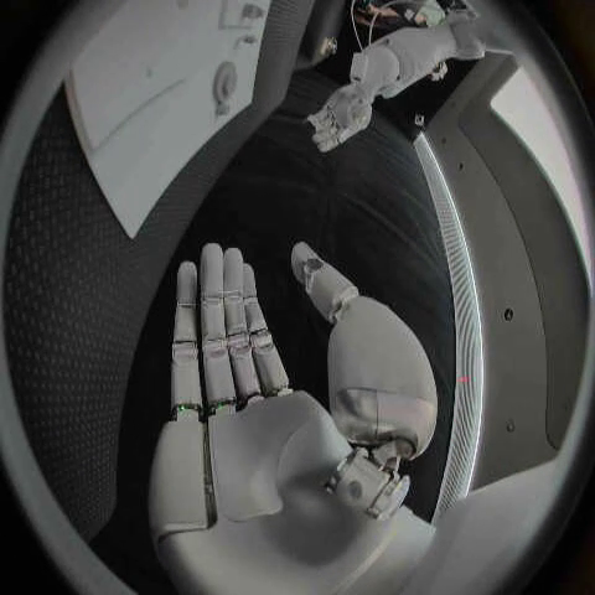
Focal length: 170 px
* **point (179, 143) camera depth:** 16.6 centimetres
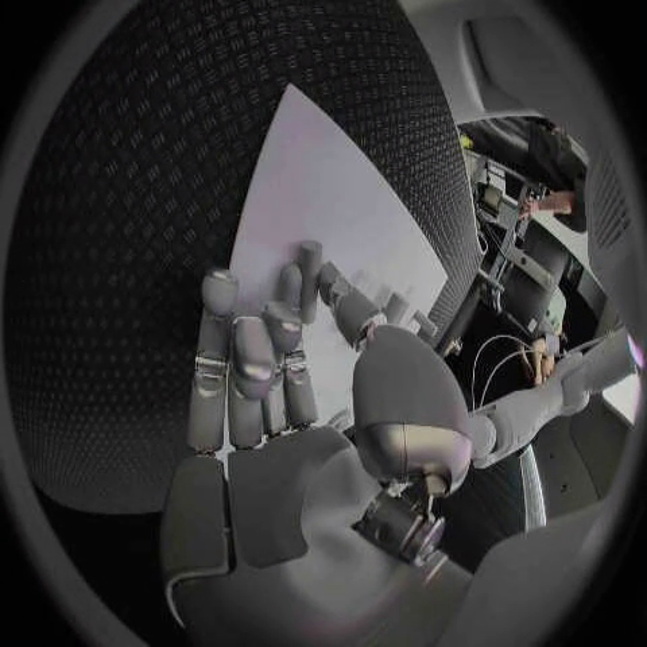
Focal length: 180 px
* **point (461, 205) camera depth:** 21.9 centimetres
